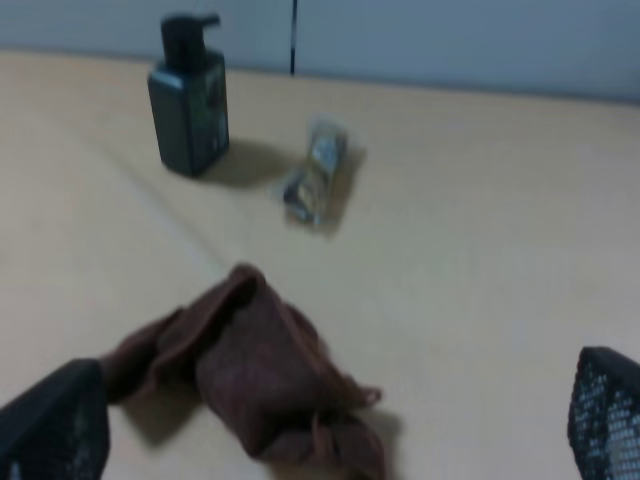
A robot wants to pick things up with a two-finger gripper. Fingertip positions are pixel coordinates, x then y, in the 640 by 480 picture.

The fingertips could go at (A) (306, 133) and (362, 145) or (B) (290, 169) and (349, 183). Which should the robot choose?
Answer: B

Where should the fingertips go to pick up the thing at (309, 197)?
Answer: [[289, 170], [348, 191]]

